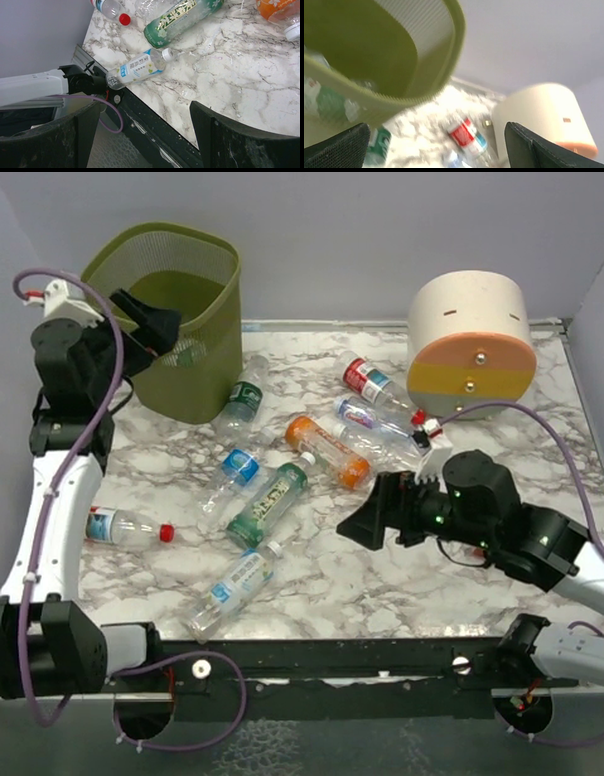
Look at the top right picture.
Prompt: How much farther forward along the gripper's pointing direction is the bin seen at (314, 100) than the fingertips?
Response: 5.1 centimeters

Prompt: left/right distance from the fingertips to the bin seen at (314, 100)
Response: left 10.9 centimeters

